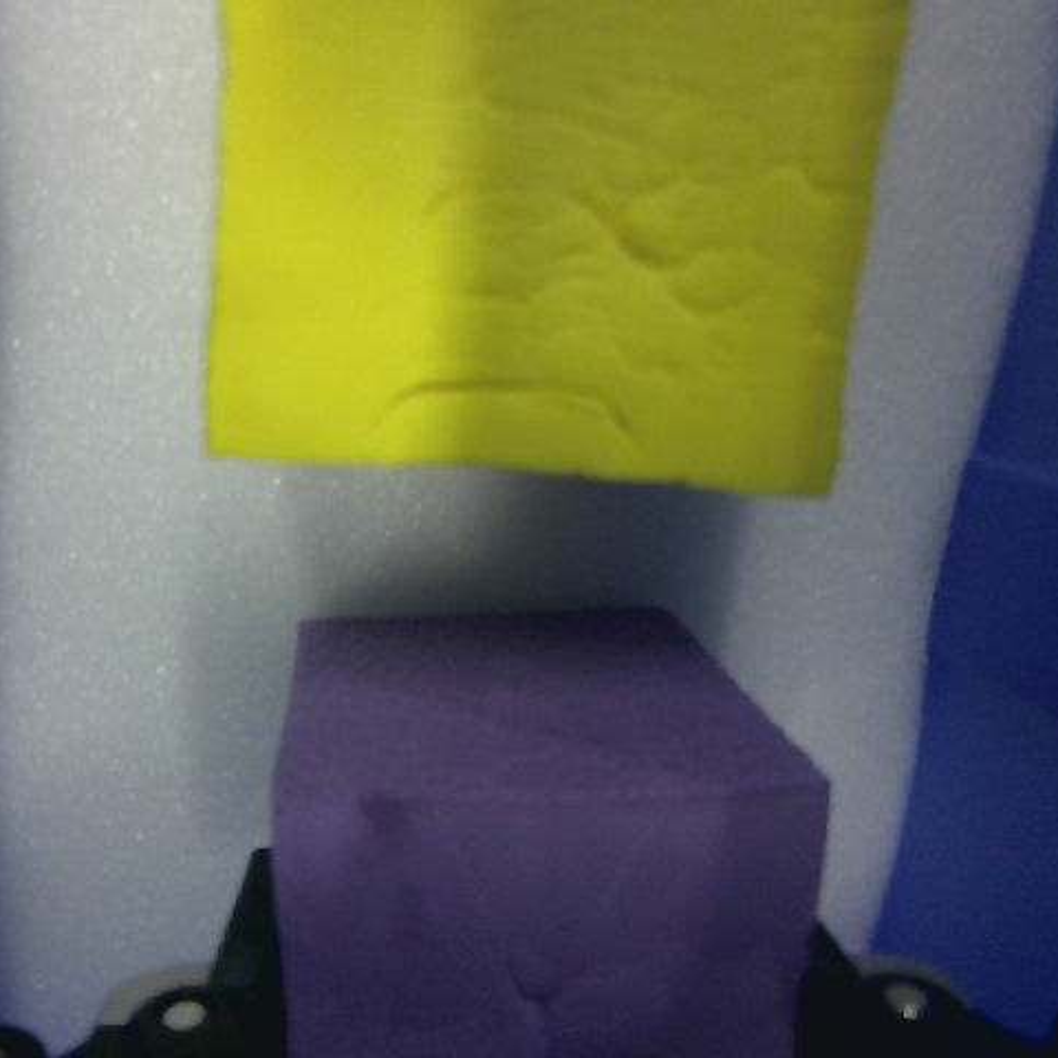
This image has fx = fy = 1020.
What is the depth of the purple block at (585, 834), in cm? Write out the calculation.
Actual span ≈ 5.9 cm
Edges: (272, 834), (825, 834)
Span in the image = 825 − 272 = 553 px
Distance = focal length × actual span ÷ span in the image = 1020 × 5.9 ÷ 553 = 10.9 cm
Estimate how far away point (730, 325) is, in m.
0.092
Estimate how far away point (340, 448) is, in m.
0.093
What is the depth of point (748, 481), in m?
0.095
